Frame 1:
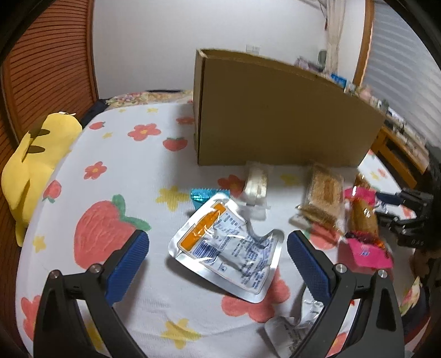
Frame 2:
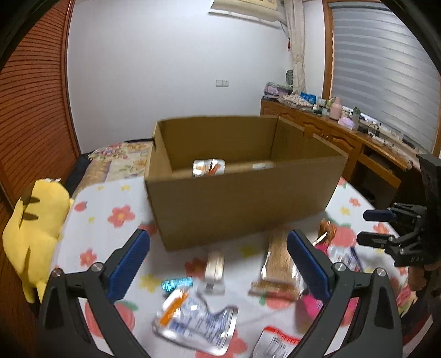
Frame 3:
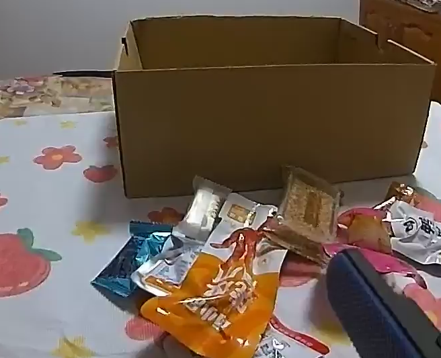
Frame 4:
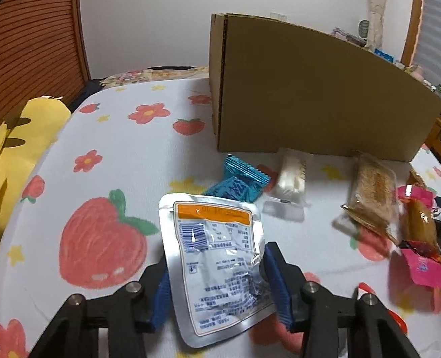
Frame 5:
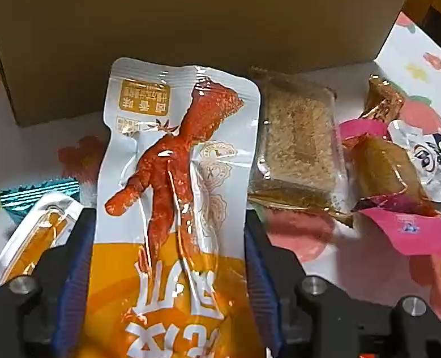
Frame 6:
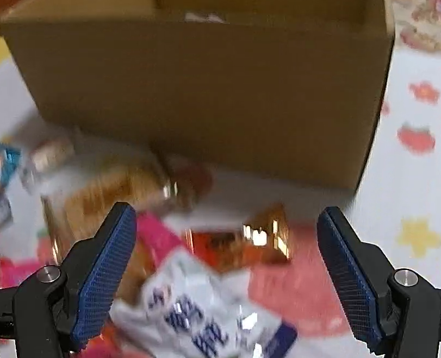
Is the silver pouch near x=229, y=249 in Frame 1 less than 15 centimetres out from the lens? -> Yep.
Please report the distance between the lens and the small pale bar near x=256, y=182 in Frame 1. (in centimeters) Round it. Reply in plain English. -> The camera depth at the small pale bar near x=256, y=182 in Frame 1 is 17 centimetres.
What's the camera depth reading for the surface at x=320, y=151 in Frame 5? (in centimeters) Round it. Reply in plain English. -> The range from the camera to the surface at x=320, y=151 in Frame 5 is 19 centimetres.
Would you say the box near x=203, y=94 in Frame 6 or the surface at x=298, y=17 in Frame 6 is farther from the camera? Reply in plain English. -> Seen from the camera, of the box near x=203, y=94 in Frame 6 and the surface at x=298, y=17 in Frame 6 the further one is the surface at x=298, y=17 in Frame 6.
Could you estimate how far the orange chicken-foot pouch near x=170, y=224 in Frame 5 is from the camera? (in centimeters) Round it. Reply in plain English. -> The estimated depth of the orange chicken-foot pouch near x=170, y=224 in Frame 5 from the camera is 12 centimetres.
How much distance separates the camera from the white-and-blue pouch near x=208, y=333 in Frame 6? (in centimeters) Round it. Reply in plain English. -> The camera is separated from the white-and-blue pouch near x=208, y=333 in Frame 6 by 16 centimetres.
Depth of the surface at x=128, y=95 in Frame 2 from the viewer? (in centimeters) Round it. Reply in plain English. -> The camera depth at the surface at x=128, y=95 in Frame 2 is 155 centimetres.
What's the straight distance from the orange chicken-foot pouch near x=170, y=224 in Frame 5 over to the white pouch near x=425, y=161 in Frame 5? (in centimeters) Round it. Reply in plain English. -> A string stretched from the orange chicken-foot pouch near x=170, y=224 in Frame 5 to the white pouch near x=425, y=161 in Frame 5 would measure 17 centimetres.
